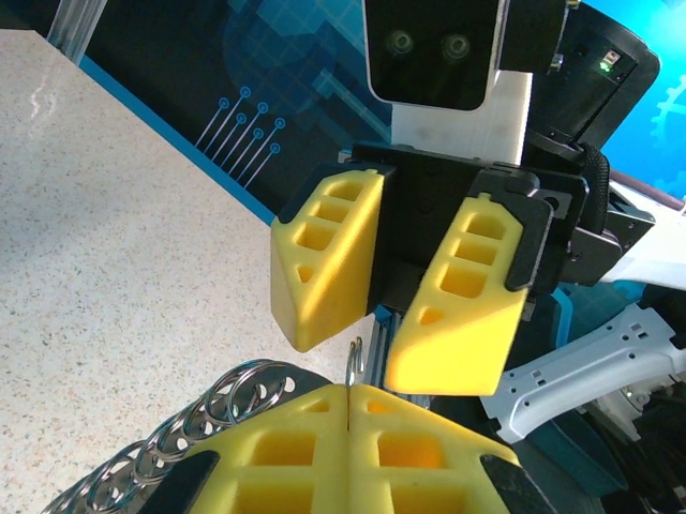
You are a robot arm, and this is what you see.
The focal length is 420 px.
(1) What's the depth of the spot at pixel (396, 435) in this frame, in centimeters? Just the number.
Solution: 7.1
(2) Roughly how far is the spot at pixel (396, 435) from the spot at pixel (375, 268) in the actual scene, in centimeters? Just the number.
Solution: 9.2
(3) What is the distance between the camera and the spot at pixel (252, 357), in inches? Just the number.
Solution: 19.2
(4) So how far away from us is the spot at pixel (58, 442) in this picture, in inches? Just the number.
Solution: 12.0
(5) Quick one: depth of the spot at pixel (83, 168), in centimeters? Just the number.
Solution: 50.3
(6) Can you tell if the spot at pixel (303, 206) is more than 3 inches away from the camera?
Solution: Yes
